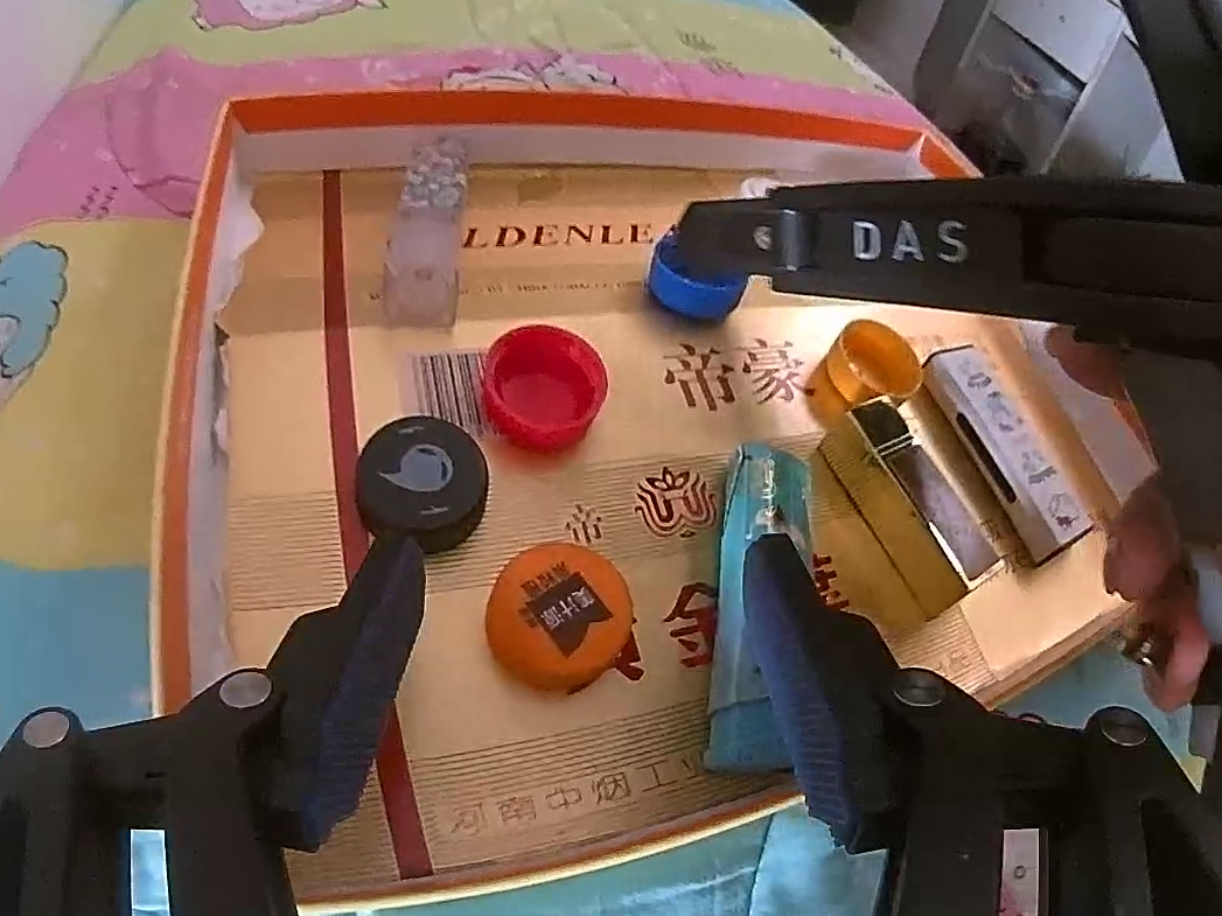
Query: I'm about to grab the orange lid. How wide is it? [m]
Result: 0.029 meters
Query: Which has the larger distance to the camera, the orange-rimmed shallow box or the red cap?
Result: the red cap
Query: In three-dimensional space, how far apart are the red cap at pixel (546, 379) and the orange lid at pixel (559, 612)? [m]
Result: 0.065 meters
